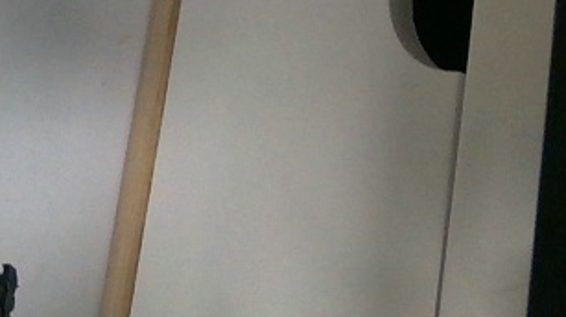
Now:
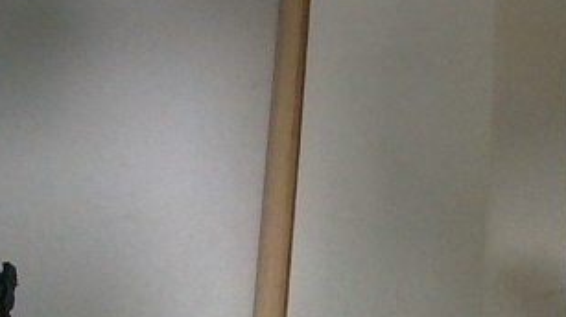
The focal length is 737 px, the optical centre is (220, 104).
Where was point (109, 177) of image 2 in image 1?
out of view
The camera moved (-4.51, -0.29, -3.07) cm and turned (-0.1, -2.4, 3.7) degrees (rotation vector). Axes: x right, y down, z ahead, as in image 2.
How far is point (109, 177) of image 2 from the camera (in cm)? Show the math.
Match in image 1: out of view, so can't triangulate
Estimated depth ≈ 23.7 cm
